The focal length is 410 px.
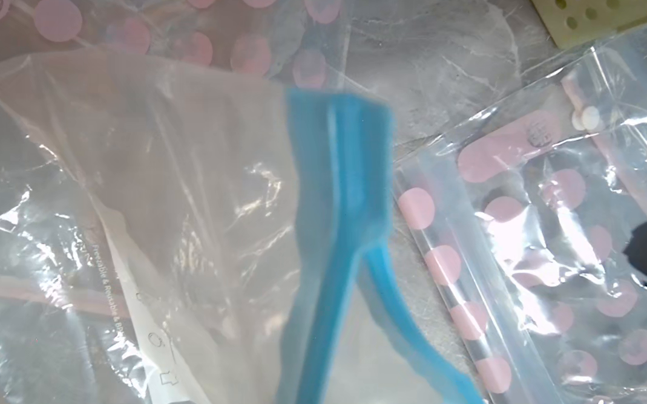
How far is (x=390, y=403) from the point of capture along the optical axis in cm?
29.1

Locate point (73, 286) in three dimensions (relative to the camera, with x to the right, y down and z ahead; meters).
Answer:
(-0.154, 0.048, 0.238)

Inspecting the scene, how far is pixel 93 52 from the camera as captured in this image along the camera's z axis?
237mm

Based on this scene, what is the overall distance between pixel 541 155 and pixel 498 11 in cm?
10.2

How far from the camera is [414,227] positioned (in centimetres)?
29.1

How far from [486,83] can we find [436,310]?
156 mm

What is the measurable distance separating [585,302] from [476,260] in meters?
0.094

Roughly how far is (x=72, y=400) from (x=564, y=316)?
345 millimetres

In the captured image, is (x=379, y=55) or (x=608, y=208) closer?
(x=379, y=55)

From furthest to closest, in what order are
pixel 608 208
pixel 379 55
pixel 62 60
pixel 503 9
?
pixel 608 208
pixel 503 9
pixel 379 55
pixel 62 60

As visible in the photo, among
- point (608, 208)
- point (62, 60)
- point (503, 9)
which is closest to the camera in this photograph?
point (62, 60)

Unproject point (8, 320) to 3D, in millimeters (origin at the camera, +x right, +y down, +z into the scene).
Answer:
(-193, 68, 233)

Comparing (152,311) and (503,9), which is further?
(503,9)

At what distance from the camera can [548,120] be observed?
0.312 m

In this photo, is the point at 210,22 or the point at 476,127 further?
the point at 476,127

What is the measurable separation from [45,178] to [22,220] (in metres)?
0.027

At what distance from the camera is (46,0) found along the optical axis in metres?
0.230

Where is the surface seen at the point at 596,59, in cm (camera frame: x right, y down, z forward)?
(20.1, -10.0, 32.1)

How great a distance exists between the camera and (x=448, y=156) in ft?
0.967

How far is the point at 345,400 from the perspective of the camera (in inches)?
11.15

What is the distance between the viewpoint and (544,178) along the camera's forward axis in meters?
0.313

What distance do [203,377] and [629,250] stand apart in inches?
9.19

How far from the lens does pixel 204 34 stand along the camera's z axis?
25.4cm
